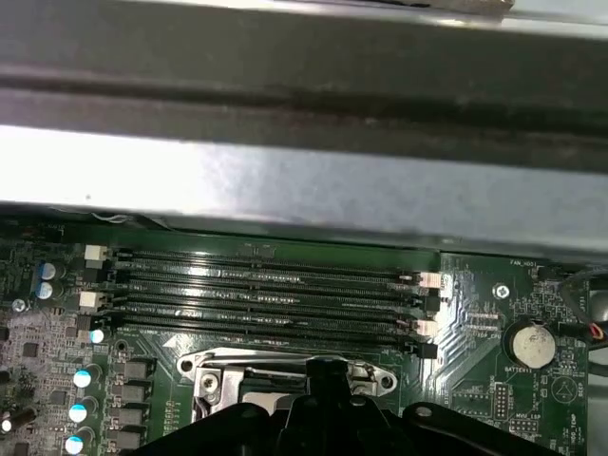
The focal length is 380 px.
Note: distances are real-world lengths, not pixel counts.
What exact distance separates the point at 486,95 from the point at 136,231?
175 mm

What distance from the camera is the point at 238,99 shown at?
3.3cm

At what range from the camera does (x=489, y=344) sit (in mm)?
178

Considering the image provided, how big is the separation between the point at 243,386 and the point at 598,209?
0.16 m

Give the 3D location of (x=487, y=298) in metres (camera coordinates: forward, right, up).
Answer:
(0.180, 0.089, -0.032)

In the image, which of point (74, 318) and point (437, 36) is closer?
point (437, 36)

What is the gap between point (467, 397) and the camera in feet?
0.58

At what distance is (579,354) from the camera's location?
17.8 cm

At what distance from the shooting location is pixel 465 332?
7.01 inches

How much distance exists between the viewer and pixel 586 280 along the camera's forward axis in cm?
18.0

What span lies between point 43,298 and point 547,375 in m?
0.24

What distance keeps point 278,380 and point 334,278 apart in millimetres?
53

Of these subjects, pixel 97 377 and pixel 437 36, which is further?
pixel 97 377

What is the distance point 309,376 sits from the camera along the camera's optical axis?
13.8cm

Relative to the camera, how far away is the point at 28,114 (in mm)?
33

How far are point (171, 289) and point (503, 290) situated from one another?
15.7 cm

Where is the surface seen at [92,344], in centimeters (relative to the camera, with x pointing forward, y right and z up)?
(17.6, -9.9, -5.3)

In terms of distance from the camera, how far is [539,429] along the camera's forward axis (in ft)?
0.57

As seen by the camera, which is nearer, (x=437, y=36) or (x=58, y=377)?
(x=437, y=36)

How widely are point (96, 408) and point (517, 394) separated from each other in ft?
0.65

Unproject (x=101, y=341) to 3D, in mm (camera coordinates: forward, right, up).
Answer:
(176, -94, -51)
